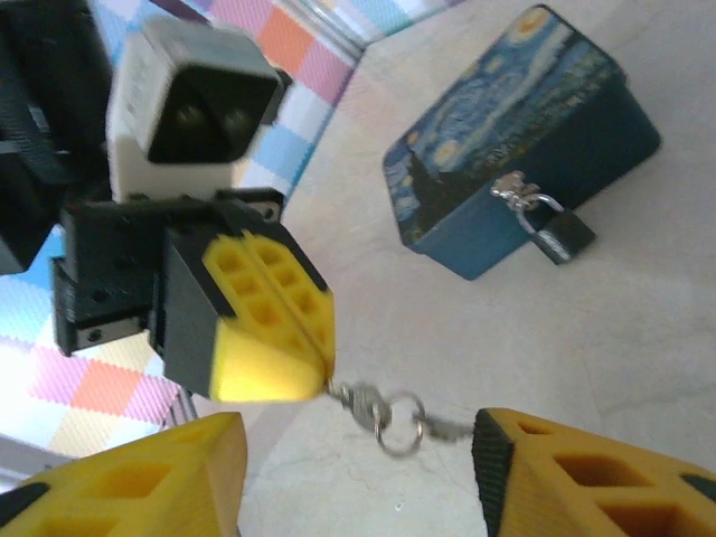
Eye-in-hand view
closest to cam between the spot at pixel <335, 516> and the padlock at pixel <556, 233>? The padlock at pixel <556, 233> is nearer.
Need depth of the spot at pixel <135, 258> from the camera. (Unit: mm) Looks like 165 mm.
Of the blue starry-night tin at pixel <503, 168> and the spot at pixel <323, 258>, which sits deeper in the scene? The spot at pixel <323, 258> is the more distant one.
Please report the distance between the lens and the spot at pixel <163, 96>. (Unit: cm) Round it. Its depth is about 14 cm.
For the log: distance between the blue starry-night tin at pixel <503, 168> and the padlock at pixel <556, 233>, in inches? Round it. Best guess: 2 in.
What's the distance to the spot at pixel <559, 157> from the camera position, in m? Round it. Estimated at 0.28 m.
